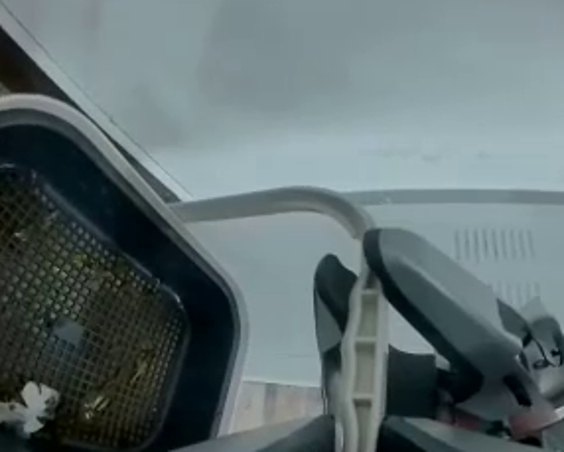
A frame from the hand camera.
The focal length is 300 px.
the handle @ (353, 366) camera range: 9.7 cm
measured distance the handle @ (353, 366) to the spot at (340, 188): 37.3 cm
the spot at (373, 340) range from camera: 10.0 cm
